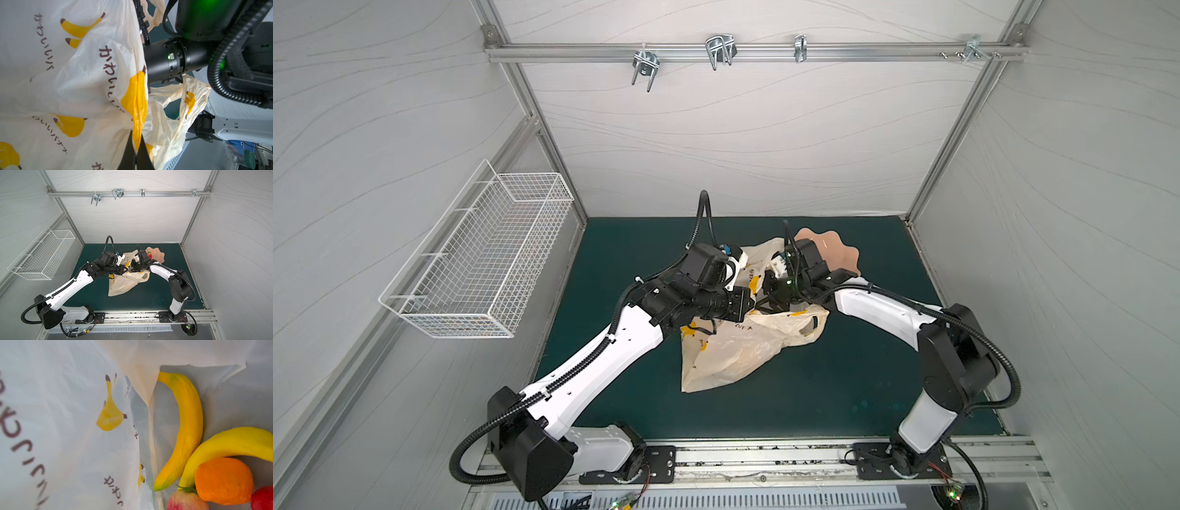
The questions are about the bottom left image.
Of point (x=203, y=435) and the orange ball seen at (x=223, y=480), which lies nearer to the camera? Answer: Going with the orange ball seen at (x=223, y=480).
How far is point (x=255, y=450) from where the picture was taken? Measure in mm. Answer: It's roughly 154mm from the lens.
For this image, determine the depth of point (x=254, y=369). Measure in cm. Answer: It's roughly 17.1cm from the lens.
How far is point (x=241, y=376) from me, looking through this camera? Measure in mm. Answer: About 181mm.
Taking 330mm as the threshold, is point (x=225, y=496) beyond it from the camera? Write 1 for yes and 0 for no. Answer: 0
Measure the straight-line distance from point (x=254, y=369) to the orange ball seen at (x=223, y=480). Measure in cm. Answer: Best guess: 10.9cm.
